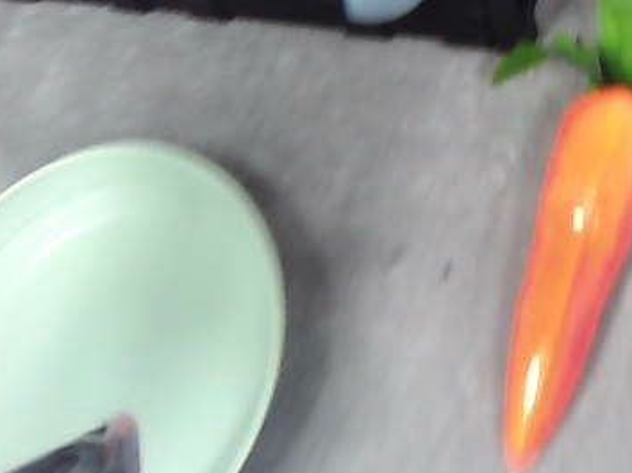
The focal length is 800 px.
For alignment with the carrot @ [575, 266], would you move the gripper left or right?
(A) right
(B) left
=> (A) right
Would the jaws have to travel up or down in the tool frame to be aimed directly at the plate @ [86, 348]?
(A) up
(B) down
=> (B) down
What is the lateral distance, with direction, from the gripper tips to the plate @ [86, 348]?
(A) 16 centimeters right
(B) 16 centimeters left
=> (B) 16 centimeters left
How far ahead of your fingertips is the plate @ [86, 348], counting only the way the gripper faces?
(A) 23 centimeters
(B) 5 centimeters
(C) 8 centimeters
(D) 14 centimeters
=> (A) 23 centimeters
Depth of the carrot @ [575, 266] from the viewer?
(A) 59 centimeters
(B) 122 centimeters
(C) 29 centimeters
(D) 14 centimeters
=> (C) 29 centimeters
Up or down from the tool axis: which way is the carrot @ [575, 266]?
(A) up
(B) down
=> (B) down
